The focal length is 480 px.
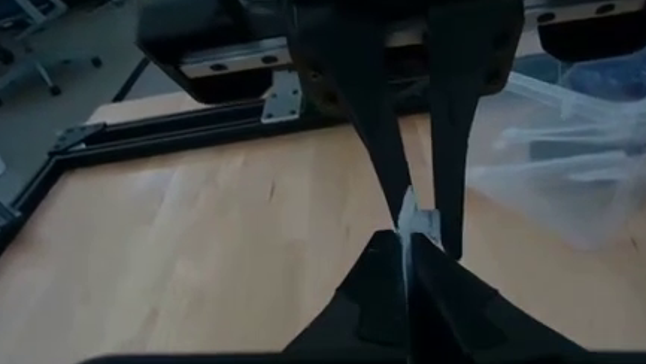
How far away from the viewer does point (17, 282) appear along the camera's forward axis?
512 millimetres

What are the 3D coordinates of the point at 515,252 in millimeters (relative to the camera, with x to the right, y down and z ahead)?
(165, 61, 402)

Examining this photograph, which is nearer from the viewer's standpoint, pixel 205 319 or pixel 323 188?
pixel 205 319

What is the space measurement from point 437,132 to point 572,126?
0.234 m

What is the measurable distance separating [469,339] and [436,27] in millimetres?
129

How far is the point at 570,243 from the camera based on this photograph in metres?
0.397

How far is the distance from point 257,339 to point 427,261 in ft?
1.096

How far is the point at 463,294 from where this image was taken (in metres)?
0.073

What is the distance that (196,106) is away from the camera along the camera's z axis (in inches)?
28.42

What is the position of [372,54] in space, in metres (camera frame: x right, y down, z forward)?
(0.017, -0.044, 0.165)

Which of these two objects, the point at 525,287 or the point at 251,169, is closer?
the point at 525,287

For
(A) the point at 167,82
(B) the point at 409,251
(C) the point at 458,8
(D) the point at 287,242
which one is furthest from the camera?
(A) the point at 167,82

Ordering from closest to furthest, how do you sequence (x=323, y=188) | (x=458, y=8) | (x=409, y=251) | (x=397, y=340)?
(x=397, y=340), (x=409, y=251), (x=458, y=8), (x=323, y=188)

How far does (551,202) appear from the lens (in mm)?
417

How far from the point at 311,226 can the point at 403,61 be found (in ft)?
1.055

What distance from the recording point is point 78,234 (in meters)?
0.555

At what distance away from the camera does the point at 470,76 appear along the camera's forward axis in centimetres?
16.2

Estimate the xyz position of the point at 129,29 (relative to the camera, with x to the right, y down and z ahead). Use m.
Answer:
(-1.523, -1.210, 3.903)

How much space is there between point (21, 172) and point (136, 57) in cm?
127.6

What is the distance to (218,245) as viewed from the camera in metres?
0.492

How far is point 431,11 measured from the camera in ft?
0.541

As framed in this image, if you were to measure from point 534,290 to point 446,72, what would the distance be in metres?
0.271

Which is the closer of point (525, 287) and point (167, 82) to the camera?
point (525, 287)
